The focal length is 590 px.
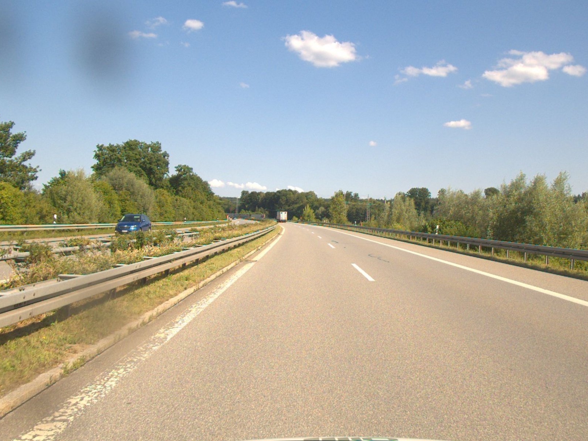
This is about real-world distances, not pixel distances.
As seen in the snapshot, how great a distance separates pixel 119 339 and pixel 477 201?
47638 millimetres

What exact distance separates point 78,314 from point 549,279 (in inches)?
477

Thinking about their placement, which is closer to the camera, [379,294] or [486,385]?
[486,385]

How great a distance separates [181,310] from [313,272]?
25.2 feet

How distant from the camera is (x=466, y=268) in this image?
19066 mm

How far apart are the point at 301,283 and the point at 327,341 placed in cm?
691

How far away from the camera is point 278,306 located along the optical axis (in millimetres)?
10651

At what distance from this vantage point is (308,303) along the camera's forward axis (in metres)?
11.0

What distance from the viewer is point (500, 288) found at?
1357 centimetres

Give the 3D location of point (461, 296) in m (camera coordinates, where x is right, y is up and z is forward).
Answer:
(3.44, -1.49, 12.04)

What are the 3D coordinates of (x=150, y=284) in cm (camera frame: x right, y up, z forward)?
(-291, -125, 1222)

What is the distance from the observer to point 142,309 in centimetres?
924

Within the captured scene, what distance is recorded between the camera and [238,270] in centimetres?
1809

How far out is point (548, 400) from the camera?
16.8 ft

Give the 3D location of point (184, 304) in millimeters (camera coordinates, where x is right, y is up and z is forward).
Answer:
(-1965, -1447, 10781)

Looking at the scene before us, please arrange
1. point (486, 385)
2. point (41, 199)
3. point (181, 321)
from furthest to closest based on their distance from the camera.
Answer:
point (41, 199), point (181, 321), point (486, 385)

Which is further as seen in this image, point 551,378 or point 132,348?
point 132,348

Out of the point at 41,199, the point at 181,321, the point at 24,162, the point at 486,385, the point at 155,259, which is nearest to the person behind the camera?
the point at 486,385

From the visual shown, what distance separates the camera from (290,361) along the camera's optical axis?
6.51 meters

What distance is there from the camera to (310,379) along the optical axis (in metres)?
5.69

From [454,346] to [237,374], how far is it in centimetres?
284

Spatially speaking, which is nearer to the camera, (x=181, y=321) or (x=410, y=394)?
(x=410, y=394)

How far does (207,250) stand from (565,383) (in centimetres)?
1326
